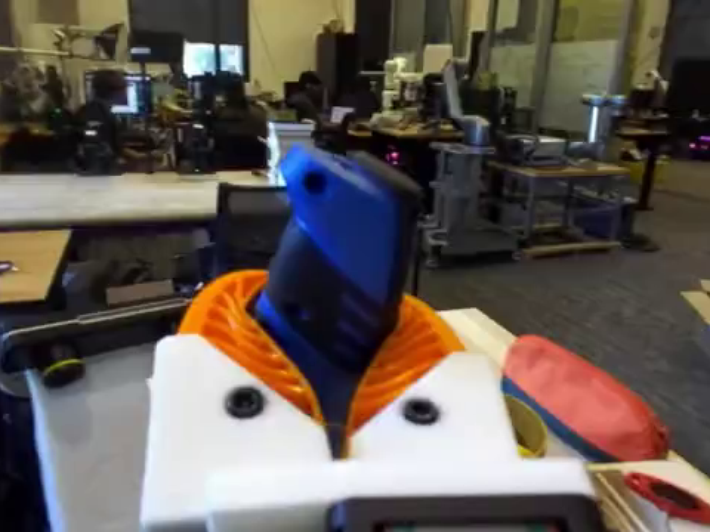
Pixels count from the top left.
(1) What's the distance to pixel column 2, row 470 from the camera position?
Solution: 28 centimetres
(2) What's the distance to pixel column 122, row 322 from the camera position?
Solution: 28 centimetres
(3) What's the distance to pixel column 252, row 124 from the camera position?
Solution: 301 centimetres
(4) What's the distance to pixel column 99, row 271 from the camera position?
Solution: 206 centimetres
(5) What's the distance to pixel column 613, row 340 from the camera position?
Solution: 315 centimetres
